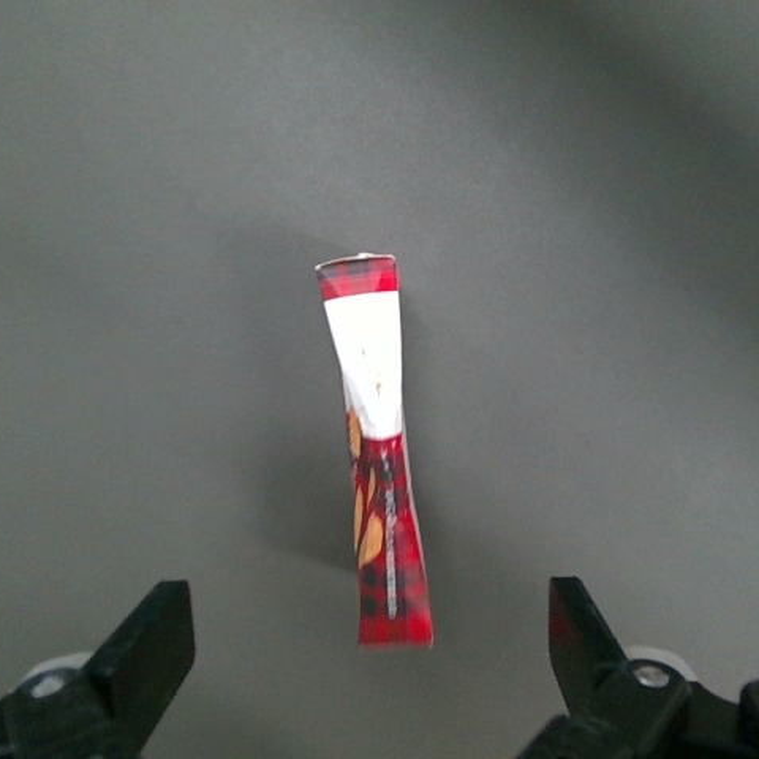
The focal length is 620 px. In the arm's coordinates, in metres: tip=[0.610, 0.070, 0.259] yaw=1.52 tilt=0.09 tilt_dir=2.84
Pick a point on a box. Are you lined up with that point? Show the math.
Box: pixel (378, 459)
Going straight down, the gripper lands at: (379, 465)
Error right in the image ~ -0.001 m
Error up in the image ~ 0.003 m
Image right, in the arm's axes = (cos(yaw), sin(yaw)) = (cos(1.52), sin(1.52)) = (0.051, 0.999)
Image up, in the arm's axes = (-sin(yaw), cos(yaw)) = (-0.999, 0.051)
Move = error right * image right + error up * image up = -0.001 * (0.051, 0.999) + 0.003 * (-0.999, 0.051) = (-0.003, -0.001) m
New position = tip + move = (0.610, 0.070) + (-0.003, -0.001) = (0.607, 0.069) m
Distance to move = sqrt((-0.003)**2 + (-0.001)**2) = 0.003 m
Lined up (within 0.02 m)? 0.003 < 0.02, so yes
